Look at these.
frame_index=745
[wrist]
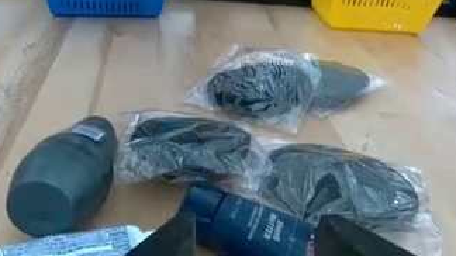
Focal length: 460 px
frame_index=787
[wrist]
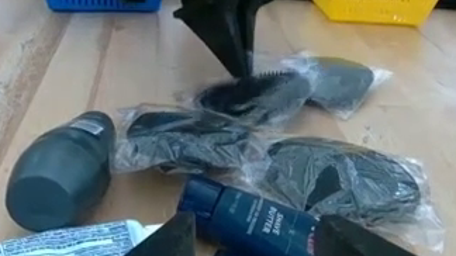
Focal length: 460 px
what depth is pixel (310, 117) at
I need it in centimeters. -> 36.9 cm
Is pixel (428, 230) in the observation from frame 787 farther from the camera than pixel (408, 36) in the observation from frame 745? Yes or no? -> no
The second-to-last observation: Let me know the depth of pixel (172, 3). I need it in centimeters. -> 62.1 cm
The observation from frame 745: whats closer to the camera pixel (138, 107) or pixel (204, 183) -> pixel (204, 183)
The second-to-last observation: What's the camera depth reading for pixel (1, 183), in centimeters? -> 26.4 cm
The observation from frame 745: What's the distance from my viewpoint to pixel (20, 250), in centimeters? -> 19.2 cm
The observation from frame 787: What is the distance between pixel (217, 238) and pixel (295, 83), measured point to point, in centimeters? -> 19.4 cm
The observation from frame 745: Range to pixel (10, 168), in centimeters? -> 27.7 cm
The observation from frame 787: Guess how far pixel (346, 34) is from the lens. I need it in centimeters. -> 55.7 cm
